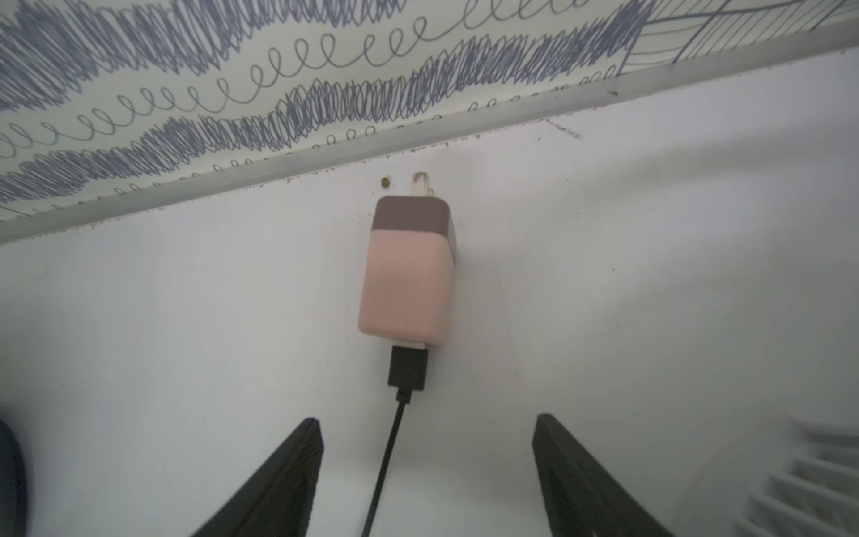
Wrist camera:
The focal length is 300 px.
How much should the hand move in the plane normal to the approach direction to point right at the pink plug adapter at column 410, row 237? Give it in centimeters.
left by 0.6; up by 4.8

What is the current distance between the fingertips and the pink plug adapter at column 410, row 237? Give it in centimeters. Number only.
6.0

